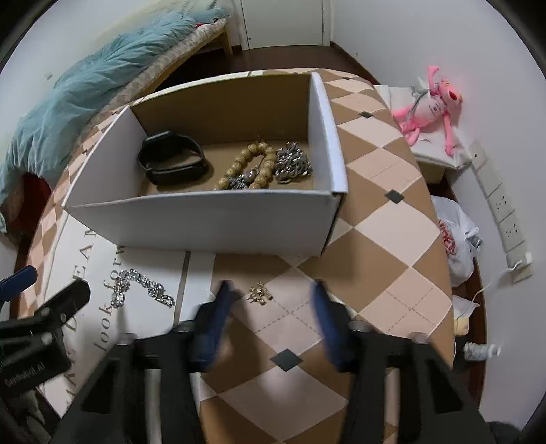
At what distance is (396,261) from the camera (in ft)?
0.421

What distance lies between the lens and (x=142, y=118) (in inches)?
6.23

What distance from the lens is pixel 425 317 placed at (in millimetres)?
108

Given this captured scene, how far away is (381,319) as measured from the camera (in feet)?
0.373

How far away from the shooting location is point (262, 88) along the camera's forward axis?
14.1 centimetres

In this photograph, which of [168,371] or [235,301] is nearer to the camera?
[168,371]

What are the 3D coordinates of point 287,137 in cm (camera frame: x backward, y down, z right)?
(-18.3, -8.9, 1.5)

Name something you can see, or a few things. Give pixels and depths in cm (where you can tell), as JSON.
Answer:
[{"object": "plastic bag", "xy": [457, 236]}, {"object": "pink plush toy", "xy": [430, 102], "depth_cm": 45.3}, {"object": "sparkly silver chain", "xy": [143, 285]}, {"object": "black watch band", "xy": [171, 162]}, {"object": "tan beaded bracelet", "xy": [255, 167]}, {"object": "white cardboard box", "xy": [205, 222], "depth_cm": 10.2}]

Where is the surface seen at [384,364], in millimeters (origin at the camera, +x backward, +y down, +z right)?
(-54, 45, 38)

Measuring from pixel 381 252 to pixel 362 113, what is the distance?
173 mm

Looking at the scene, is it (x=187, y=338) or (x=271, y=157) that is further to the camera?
(x=271, y=157)

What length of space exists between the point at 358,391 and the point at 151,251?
6.51 inches

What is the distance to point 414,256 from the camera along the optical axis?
0.420 feet

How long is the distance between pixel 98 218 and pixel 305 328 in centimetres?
15.0

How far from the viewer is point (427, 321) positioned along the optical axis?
106 millimetres

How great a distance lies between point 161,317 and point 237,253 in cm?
7.4

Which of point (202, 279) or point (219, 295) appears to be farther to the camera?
point (202, 279)

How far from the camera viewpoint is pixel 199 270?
141 millimetres
